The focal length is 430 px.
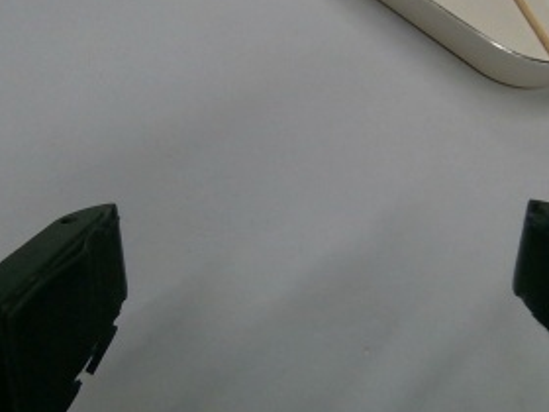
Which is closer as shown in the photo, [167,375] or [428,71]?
[167,375]

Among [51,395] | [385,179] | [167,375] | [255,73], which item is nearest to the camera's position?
[51,395]

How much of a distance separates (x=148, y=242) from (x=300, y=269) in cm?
4.7

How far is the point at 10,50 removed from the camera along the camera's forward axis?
167 mm

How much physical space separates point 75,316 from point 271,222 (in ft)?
0.239

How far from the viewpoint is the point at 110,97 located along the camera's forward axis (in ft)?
0.518

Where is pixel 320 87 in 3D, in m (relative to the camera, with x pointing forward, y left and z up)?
(0.167, -0.018, 0.047)

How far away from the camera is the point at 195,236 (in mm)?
132

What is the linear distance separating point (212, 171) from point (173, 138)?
20 mm

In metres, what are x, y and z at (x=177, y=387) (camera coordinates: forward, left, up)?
(0.110, 0.025, -0.046)

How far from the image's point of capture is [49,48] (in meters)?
0.169

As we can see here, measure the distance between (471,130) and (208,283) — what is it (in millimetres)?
113

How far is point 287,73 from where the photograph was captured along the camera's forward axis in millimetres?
170

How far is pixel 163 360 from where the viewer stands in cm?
11.3

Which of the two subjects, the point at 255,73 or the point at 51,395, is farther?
the point at 255,73

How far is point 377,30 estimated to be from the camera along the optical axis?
0.187 m

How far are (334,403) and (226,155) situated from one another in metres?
0.084

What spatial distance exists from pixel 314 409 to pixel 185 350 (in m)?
0.037

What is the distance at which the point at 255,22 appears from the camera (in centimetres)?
18.5

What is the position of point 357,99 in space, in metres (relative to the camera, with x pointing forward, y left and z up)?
(0.165, -0.033, 0.042)

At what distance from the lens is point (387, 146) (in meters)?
0.154

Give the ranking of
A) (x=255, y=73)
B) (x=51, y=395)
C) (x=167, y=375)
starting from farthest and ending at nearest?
(x=255, y=73) → (x=167, y=375) → (x=51, y=395)
